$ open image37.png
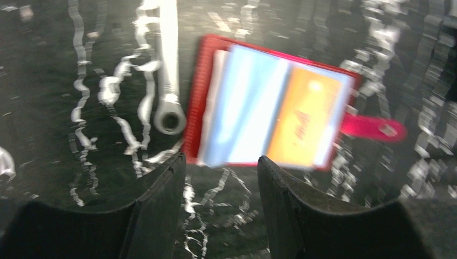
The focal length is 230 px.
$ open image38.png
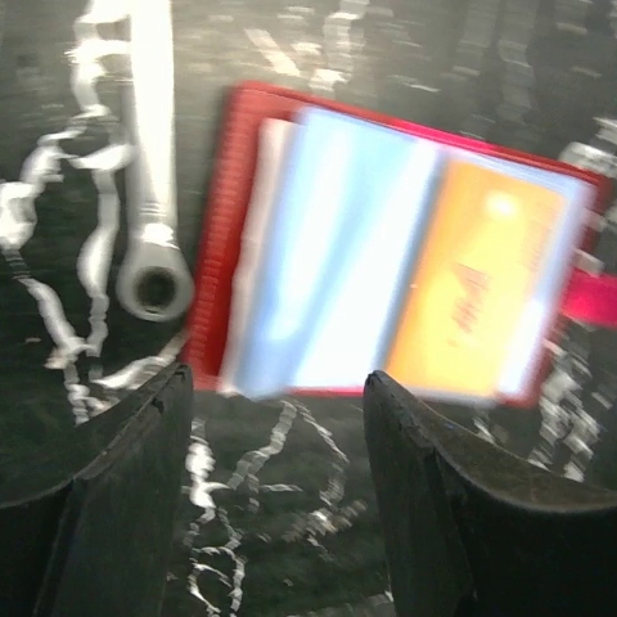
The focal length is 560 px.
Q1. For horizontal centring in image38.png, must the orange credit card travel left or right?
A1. Left

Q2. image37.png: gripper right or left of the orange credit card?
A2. Left

